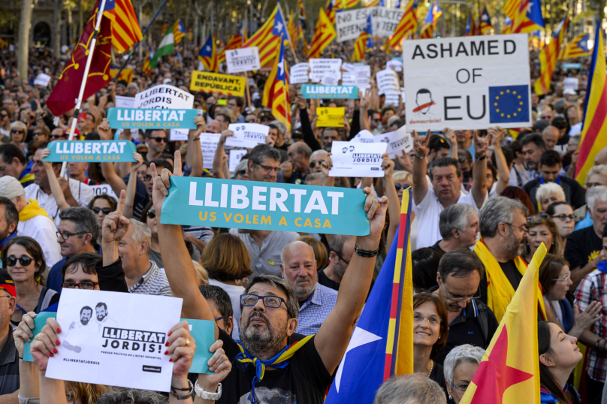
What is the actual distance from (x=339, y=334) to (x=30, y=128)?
38.2ft

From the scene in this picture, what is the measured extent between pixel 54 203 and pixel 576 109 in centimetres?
1058

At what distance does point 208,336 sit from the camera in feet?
8.71

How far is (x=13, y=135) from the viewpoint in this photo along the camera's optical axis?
1031 cm

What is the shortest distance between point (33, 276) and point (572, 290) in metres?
4.39

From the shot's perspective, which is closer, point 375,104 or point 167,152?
point 167,152

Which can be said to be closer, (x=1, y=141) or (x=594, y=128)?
(x=594, y=128)

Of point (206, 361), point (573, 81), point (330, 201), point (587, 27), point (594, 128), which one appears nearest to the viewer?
point (206, 361)

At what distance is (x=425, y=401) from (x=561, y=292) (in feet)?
9.04

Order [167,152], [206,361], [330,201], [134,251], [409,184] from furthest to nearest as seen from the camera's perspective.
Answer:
[167,152] > [409,184] > [134,251] > [330,201] > [206,361]

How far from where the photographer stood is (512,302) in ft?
9.38

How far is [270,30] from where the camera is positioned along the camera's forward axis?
15734 mm

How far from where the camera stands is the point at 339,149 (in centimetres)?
643

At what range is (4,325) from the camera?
353cm

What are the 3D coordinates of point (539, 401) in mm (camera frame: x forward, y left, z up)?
(2857, -1052, -889)

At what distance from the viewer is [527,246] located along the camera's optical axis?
561 centimetres

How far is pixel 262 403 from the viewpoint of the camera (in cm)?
313

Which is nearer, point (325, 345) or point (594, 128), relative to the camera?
point (325, 345)

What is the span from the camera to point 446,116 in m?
6.70

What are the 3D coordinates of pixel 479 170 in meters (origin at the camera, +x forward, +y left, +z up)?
(6.38, -1.75, 0.31)

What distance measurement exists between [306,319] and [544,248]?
1862 millimetres

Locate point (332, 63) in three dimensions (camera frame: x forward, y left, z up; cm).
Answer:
(1456, -66, 315)

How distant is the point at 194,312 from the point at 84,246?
2167 mm
